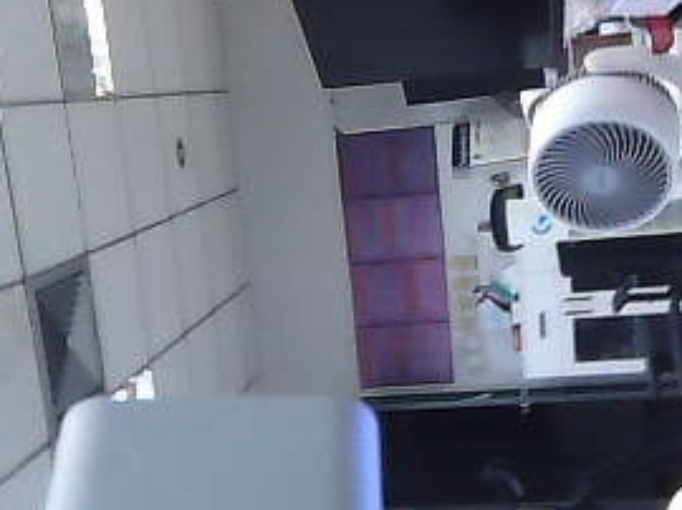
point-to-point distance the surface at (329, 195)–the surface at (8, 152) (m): 2.92
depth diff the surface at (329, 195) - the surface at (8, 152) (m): 2.70
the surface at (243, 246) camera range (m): 6.93
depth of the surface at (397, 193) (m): 6.68
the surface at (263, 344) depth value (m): 6.99
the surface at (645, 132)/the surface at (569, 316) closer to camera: surface at (645, 132)
